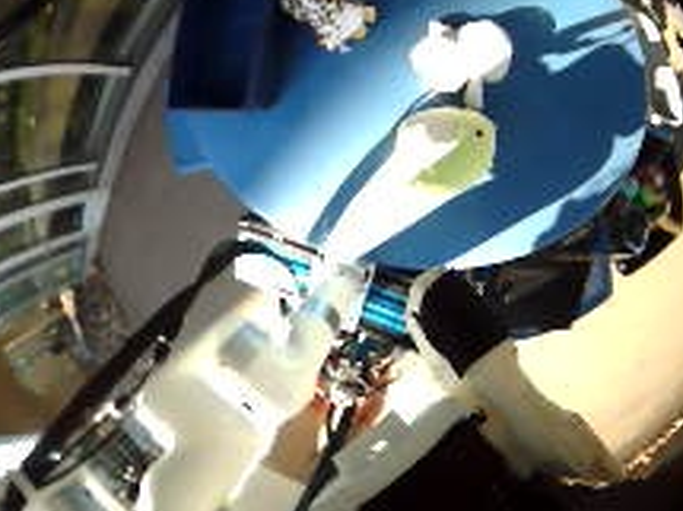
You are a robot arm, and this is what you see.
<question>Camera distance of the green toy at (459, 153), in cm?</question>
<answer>26.2 centimeters</answer>
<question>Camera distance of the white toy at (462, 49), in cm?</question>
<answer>22.9 centimeters</answer>
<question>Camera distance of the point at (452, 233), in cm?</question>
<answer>39.7 centimeters</answer>
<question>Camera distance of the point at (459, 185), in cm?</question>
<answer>28.5 centimeters</answer>
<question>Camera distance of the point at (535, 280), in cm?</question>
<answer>61.1 centimeters</answer>
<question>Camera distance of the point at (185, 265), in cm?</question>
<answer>180.5 centimeters</answer>
